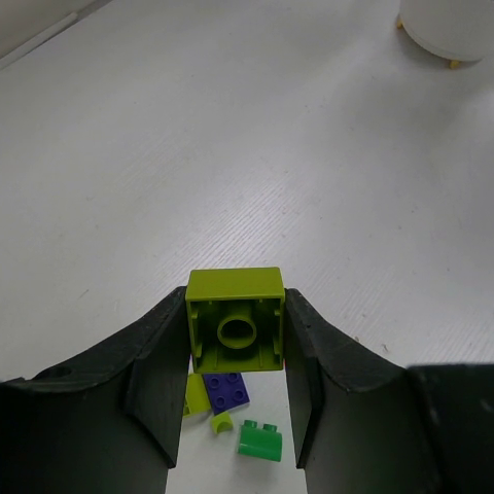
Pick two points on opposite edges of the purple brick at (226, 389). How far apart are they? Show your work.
True size ≈ 3.1 cm
Endpoints: (207, 395), (244, 384)
Size in the image = √((244 − 207)² + (395 − 384)²) = 39 px
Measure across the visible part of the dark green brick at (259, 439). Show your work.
True size ≈ 3.1 cm
Endpoints: (240, 436), (281, 444)
Size in the image = √((281 − 240)² + (444 − 436)²) = 42 px
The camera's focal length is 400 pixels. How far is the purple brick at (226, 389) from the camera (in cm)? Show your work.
Depth = focal length × true size ÷ size in the image = 400 × 3.1 ÷ 39 = 31.8 cm
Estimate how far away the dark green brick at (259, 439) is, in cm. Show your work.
Depth = focal length × true size ÷ size in the image = 400 × 3.1 ÷ 42 = 29.5 cm
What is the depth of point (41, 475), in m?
0.049
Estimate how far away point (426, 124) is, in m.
0.473
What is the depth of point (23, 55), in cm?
46.9
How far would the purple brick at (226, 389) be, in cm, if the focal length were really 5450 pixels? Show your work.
Depth = focal length × true size ÷ size in the image = 5450 × 3.1 ÷ 39 = 433.2 cm
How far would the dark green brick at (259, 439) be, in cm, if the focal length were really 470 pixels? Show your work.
Depth = focal length × true size ÷ size in the image = 470 × 3.1 ÷ 42 = 34.7 cm
